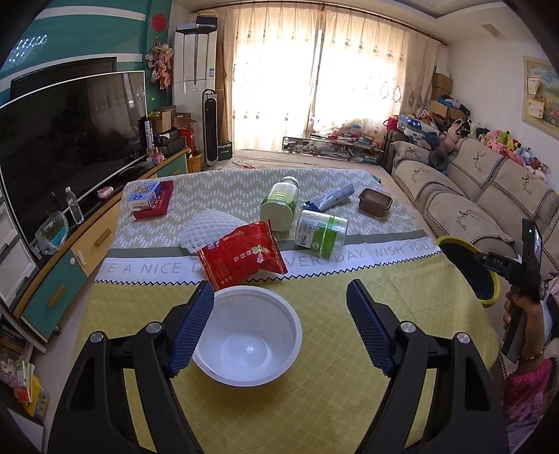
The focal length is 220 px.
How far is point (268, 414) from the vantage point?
0.453ft

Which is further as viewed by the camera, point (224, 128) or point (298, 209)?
point (224, 128)

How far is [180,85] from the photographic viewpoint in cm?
184.9

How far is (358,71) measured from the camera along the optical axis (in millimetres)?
2034

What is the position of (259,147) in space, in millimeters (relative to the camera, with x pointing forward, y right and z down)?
(2787, -247, -1127)

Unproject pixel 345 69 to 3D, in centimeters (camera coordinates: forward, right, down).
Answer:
(205.3, 86.1, -203.5)

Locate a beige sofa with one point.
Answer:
(482, 196)

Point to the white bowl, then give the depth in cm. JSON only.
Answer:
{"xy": [247, 344], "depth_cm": 19.1}

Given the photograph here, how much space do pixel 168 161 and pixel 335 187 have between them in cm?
170.3

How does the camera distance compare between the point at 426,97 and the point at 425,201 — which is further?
the point at 426,97

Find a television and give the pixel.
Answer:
(69, 139)

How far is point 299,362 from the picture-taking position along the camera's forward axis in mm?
184

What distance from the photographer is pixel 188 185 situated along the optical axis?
1.440ft

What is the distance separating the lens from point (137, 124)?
1.466 meters

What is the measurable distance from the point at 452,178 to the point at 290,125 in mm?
2090

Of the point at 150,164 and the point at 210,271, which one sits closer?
the point at 210,271

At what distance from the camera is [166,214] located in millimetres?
369

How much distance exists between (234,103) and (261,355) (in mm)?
2980

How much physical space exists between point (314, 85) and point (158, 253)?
2.784m

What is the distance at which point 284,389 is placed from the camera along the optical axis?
0.160m
